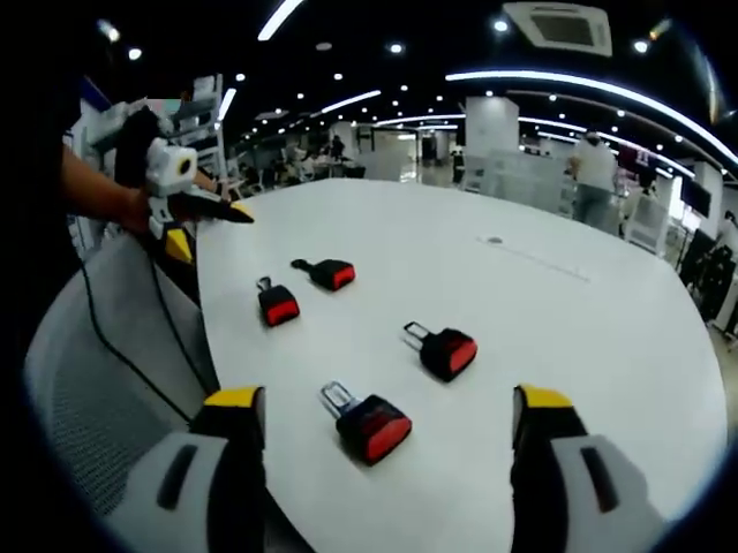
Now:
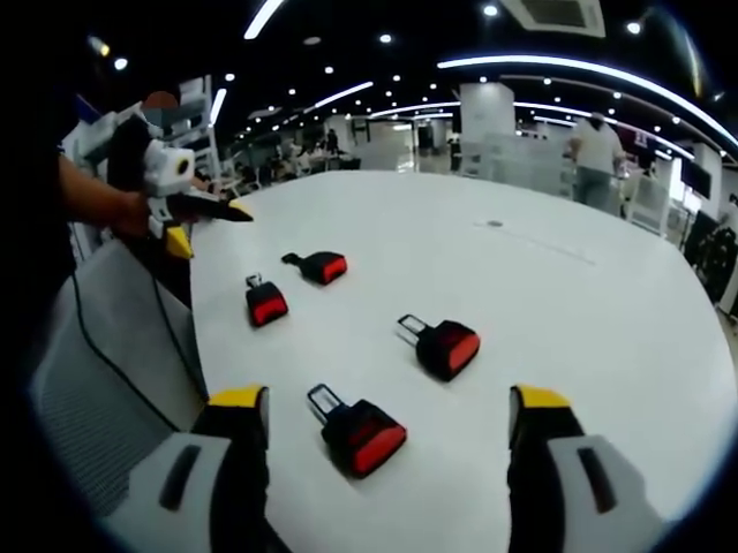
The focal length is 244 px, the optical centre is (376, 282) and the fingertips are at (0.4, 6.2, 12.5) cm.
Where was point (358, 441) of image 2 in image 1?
[369, 430]
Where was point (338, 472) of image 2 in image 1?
[349, 461]
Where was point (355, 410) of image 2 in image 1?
[366, 404]
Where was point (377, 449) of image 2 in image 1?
[386, 439]
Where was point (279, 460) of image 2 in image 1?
[292, 451]
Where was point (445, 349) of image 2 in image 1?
[446, 354]
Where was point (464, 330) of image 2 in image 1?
[463, 337]
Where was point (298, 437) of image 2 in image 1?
[311, 429]
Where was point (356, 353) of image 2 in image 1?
[365, 354]
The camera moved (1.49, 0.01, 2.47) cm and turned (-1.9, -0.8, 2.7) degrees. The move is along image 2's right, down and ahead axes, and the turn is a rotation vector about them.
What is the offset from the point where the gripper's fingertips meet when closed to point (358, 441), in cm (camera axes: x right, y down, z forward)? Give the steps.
Match in image 1: (369, 430)
Lens distortion: too large to triangulate
Depth ≈ 13.7 cm
Right of the camera ≈ -1.2 cm
Down from the camera ≈ 10.5 cm
Offset = (right, down, depth) − fingertips = (-1.2, 10.5, 13.7) − (0.4, 6.2, 12.5) = (-1.6, 4.3, 1.2) cm
Would closing now pinch that exact spot? no
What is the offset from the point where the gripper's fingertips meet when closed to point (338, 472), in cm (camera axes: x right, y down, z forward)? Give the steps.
Match in image 1: (349, 461)
Lens distortion: too large to triangulate
Depth ≈ 13.7 cm
Right of the camera ≈ -2.8 cm
Down from the camera ≈ 13.9 cm
Offset = (right, down, depth) − fingertips = (-2.8, 13.9, 13.7) − (0.4, 6.2, 12.5) = (-3.2, 7.7, 1.2) cm
Would closing now pinch that exact spot? no
